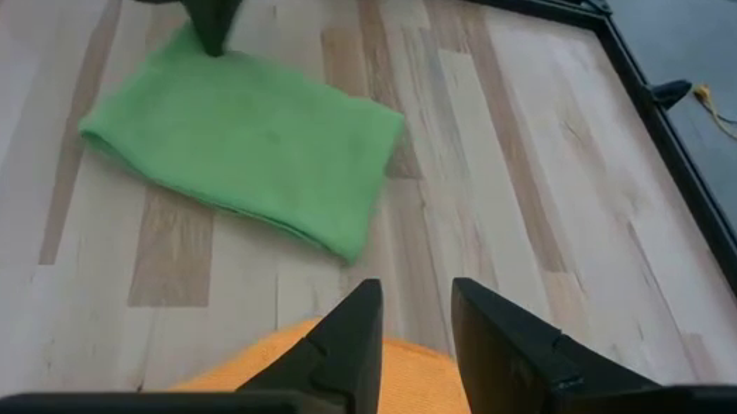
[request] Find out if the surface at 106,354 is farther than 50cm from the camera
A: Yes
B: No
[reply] B
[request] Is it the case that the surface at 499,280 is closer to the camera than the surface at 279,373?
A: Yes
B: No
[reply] B
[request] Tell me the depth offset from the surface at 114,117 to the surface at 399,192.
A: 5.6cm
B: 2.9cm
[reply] A
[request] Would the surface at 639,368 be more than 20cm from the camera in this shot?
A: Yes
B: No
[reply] A
